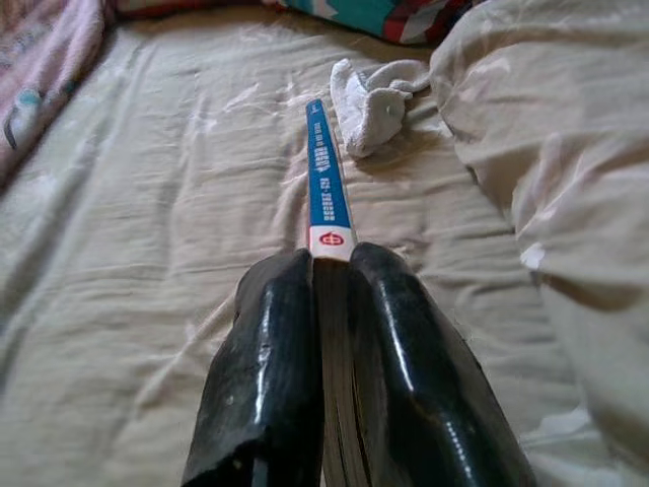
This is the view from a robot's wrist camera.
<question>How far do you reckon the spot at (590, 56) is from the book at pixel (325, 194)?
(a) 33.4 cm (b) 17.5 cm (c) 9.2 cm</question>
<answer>a</answer>
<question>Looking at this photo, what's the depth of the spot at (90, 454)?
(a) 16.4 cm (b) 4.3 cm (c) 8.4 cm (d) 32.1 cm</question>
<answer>d</answer>
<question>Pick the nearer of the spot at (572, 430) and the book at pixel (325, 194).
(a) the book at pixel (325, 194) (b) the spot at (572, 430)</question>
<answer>a</answer>
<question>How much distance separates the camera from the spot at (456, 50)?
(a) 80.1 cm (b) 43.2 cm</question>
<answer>b</answer>
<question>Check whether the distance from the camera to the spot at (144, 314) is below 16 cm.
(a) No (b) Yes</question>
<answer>a</answer>
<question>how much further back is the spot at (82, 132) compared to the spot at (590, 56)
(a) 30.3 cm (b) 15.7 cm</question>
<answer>a</answer>
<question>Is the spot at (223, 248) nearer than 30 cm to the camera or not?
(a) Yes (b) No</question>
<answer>b</answer>
